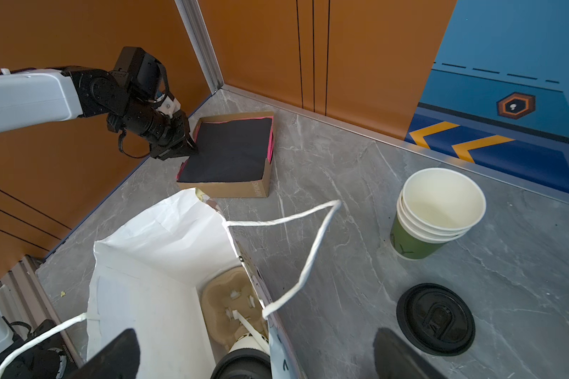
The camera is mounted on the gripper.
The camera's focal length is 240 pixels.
The lateral offset of the loose black lid at (436, 318) from the gripper fingertips is 24.8 cm right.
Along where the gripper points, the separation between its tips and the loose black lid at (436, 318) is 17.0 cm.
The along-axis distance from the fingertips to the cup carrier at (226, 300) works out to 24.5 cm.
To grasp the cup carrier at (226, 300), the jaws have to slide left.
